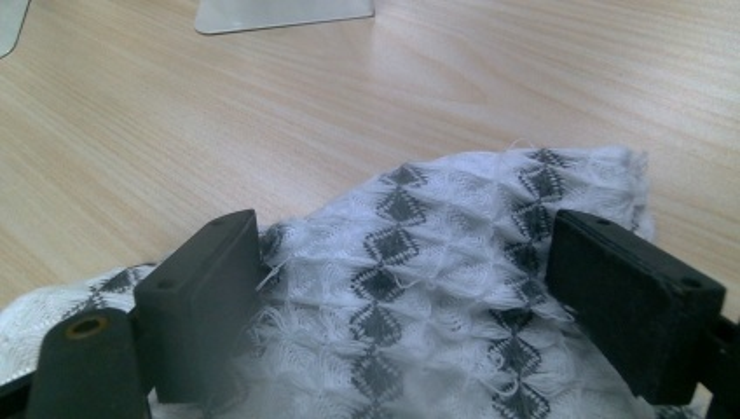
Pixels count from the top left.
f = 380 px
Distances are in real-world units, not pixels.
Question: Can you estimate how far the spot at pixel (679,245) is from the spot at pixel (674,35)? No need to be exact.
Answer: 10 centimeters

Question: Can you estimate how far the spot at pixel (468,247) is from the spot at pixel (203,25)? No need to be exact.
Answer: 17 centimeters

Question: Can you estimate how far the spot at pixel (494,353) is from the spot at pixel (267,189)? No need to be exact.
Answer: 9 centimeters

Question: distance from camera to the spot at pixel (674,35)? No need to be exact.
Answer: 15 centimeters

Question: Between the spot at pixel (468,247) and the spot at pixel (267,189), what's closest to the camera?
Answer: the spot at pixel (468,247)

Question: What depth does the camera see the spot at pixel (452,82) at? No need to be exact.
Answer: 15 centimeters

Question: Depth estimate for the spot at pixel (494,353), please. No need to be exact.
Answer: 8 centimeters

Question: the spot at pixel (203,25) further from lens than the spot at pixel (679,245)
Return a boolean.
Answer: true

